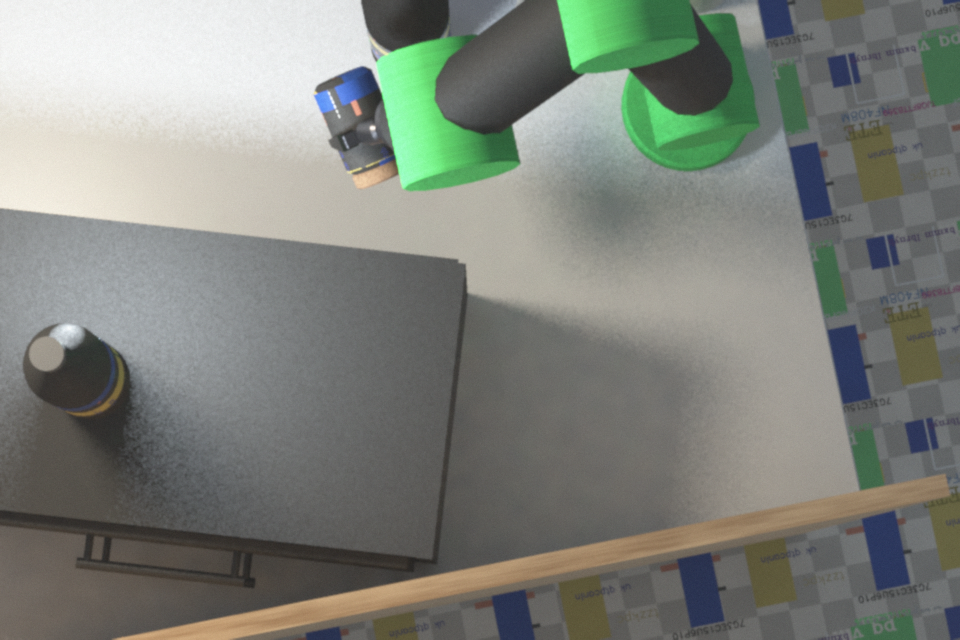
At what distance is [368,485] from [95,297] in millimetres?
322

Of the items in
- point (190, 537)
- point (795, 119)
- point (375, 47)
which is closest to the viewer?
point (190, 537)

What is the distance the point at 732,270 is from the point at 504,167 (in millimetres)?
586

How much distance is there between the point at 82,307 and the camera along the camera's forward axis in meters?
2.96

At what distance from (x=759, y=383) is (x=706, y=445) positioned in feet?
0.29

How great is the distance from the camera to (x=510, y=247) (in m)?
3.26

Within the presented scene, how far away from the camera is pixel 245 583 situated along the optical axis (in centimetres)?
314.7

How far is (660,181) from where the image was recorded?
10.730 ft

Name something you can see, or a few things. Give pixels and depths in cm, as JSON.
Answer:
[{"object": "bottle", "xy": [76, 371], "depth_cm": 272.3}]

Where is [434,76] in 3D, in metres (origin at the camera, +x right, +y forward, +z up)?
(-0.040, 2.691, 0.215)

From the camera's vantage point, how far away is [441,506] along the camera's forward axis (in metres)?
3.11

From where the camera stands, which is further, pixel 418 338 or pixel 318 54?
pixel 318 54

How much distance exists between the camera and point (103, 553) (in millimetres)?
3152

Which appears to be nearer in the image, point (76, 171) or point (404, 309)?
point (404, 309)

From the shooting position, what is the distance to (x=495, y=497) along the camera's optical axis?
3.24 metres

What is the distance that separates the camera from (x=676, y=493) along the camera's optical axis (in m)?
3.24

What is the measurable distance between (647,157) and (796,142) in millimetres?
816

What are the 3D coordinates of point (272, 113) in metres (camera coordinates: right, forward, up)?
(-0.223, 3.279, 0.222)
